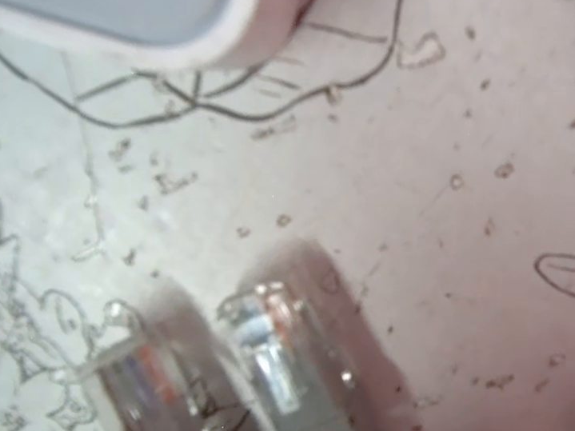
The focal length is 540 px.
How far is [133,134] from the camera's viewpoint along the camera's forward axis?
87mm

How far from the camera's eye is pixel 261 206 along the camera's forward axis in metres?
0.09

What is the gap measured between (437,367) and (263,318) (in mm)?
29

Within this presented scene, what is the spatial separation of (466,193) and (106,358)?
0.206ft

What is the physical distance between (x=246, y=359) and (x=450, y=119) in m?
0.05

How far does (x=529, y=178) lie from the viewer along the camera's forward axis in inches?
3.00

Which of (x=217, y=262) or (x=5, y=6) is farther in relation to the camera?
(x=217, y=262)

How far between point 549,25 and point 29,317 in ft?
0.29

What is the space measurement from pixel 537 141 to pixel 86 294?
7.3 centimetres

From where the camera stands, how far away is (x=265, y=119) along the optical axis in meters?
0.08

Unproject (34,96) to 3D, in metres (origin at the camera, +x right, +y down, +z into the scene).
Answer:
(-0.034, -0.016, 0.088)

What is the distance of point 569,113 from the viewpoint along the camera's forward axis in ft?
0.24

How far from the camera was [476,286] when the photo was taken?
0.268ft

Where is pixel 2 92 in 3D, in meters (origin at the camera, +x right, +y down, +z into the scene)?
(-0.039, -0.016, 0.089)

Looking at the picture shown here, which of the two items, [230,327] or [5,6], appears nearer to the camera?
[5,6]

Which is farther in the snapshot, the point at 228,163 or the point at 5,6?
the point at 228,163

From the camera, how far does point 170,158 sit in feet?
0.28

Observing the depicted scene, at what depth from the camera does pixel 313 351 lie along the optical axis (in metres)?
0.09

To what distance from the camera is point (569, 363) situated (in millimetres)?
81

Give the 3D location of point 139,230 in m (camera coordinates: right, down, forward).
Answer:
(-0.021, 0.002, 0.090)

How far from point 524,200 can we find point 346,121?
29 mm
